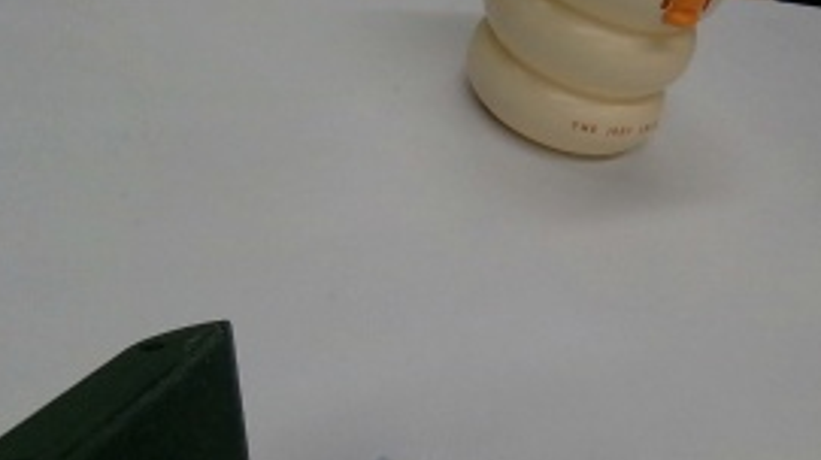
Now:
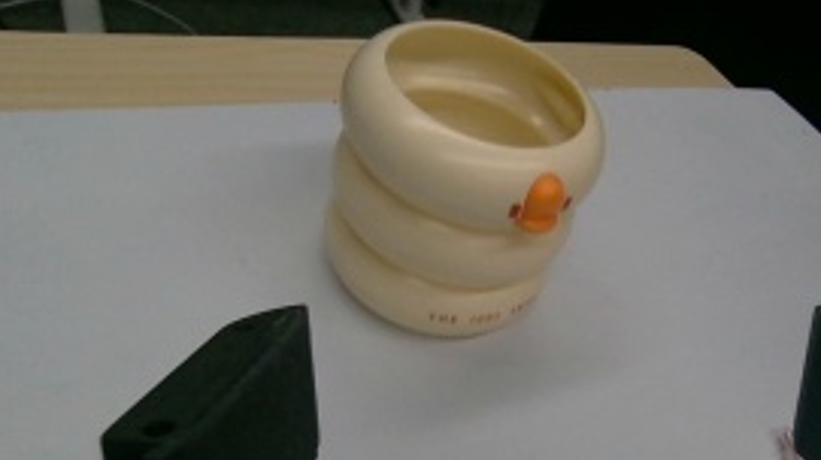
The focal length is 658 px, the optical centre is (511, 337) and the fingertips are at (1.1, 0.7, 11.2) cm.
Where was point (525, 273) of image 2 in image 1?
[658, 89]
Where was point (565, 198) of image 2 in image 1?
out of view
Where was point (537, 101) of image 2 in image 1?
out of view
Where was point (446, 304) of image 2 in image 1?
[587, 114]
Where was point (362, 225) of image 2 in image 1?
[511, 36]
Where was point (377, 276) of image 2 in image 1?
[522, 92]
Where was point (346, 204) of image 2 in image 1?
[496, 17]
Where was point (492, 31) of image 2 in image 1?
out of view
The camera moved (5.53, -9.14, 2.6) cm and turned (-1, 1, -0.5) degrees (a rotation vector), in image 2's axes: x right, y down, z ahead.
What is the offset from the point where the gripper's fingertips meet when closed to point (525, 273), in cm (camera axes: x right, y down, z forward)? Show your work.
Same point in image 1: (658, 89)
Lens distortion: small
With the camera's turn undone = (658, 89) rotated by (1, -1, 0.5) degrees = (649, 78)
Parallax in y = 78 - 273 = -195 px
Pixels from centre = 78 - 337 = -259 px
Depth = (focal length * move down - pixels from centre * move ahead) / parallax = (658 * (-9.14) - (-259) * 2.6) / (-195) = (-6014.12 - (-673.4)) / (-195) = -5340.72 / (-195) = 27.4 cm
Right of the camera = (x - centre x) * depth / focal length = (525 - 511) * 27.4 / 658 = 0.6 cm
Down from the camera = (y - centre y) * depth / focal length = (273 - 337) * 27.4 / 658 = -2.7 cm
Offset = (right, down, depth) - fingertips = (0.6, -2.7, 27.4) - (1.1, 0.7, 11.2) = (-0.5, -3.4, 16.2) cm
Would closing now pinch that exact spot? no
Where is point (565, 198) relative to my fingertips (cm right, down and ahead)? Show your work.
Same point in image 1: out of view, so can't triangulate
Depth by eye ≈ 23.1 cm
Right of the camera = (x - centre x) * depth / focal length = (565 - 511) * 23.1 / 658 = 1.9 cm
Down from the camera = (y - centre y) * depth / focal length = (198 - 337) * 23.1 / 658 = -4.9 cm
Offset = (right, down, depth) - fingertips = (1.9, -4.9, 23.1) - (1.1, 0.7, 11.2) = (0.8, -5.6, 11.9) cm
Would closing now pinch that exact spot? no
